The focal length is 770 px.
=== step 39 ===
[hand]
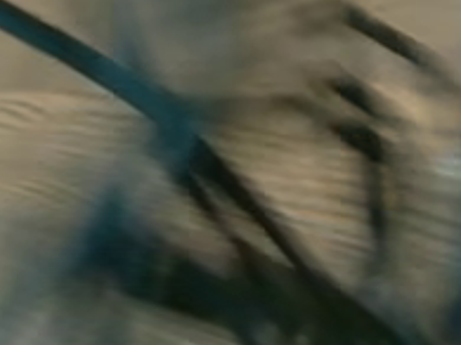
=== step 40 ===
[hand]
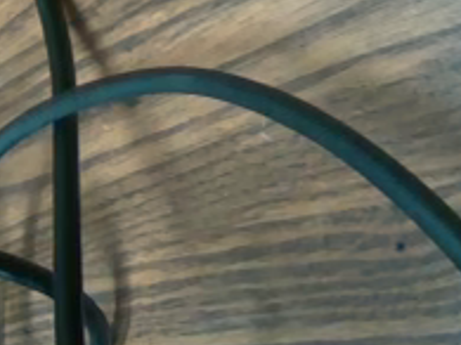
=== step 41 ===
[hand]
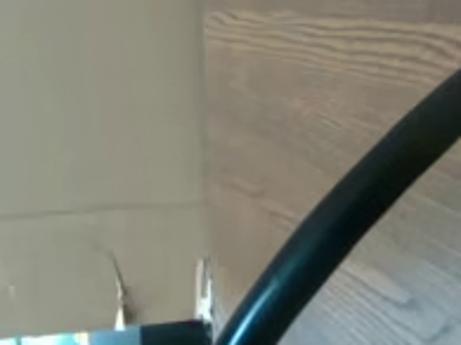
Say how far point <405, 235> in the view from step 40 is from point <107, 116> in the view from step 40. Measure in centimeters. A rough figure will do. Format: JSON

{"value_cm": 6}

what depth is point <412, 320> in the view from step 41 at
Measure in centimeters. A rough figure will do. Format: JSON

{"value_cm": 47}

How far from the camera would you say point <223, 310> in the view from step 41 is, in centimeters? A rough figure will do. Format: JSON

{"value_cm": 88}

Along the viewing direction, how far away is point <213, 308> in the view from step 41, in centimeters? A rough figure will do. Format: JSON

{"value_cm": 92}

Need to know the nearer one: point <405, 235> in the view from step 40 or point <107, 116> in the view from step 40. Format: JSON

{"value": "point <405, 235> in the view from step 40"}

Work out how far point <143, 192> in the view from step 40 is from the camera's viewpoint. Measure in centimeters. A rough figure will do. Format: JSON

{"value_cm": 15}

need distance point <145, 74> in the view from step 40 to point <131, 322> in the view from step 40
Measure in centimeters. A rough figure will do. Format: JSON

{"value_cm": 6}

